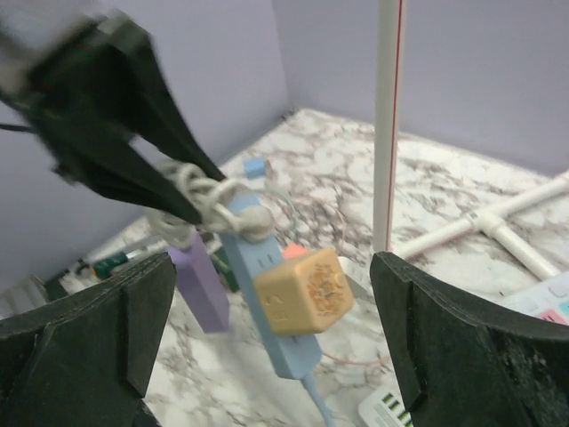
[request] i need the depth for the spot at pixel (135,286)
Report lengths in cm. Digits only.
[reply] 11.1
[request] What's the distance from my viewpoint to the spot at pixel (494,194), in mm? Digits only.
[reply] 616
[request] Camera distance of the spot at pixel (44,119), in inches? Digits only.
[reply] 6.7
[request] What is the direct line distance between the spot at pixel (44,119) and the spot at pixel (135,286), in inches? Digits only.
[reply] 4.5
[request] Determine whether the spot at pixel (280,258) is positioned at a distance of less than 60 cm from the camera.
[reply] yes
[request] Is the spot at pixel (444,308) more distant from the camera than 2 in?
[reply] yes
